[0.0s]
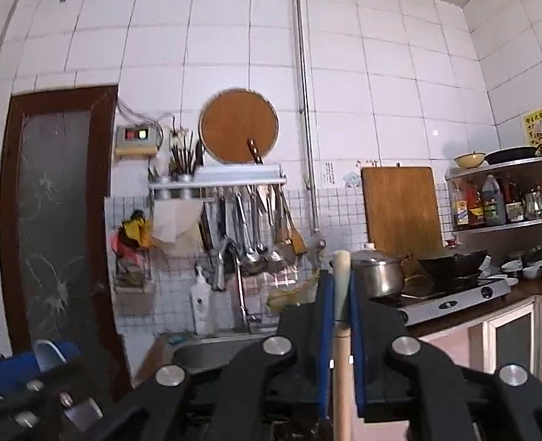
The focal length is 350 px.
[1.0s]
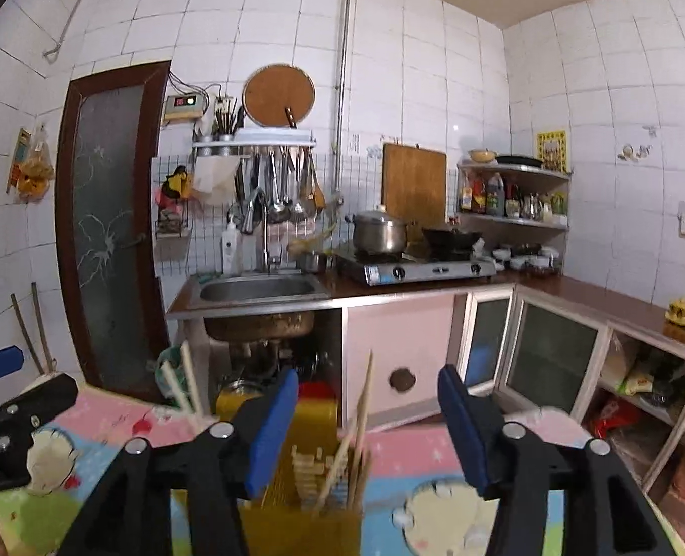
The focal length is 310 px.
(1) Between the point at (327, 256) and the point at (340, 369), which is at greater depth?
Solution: point at (327, 256)
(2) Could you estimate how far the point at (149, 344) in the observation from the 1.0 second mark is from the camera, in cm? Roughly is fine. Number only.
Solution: 141
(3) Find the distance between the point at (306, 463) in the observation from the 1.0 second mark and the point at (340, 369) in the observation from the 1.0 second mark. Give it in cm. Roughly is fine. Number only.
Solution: 95
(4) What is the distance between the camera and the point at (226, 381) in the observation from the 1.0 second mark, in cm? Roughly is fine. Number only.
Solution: 133
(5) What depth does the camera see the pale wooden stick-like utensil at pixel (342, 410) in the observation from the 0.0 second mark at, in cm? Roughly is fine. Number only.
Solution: 11
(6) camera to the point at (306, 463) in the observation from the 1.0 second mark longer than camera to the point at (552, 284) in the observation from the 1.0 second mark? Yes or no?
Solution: No
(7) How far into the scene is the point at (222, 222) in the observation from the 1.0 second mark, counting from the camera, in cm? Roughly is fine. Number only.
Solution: 141
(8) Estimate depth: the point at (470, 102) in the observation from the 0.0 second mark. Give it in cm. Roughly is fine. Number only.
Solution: 186
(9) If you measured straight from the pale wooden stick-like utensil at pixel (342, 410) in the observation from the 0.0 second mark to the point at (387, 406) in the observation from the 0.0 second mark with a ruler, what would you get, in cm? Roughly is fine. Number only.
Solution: 5
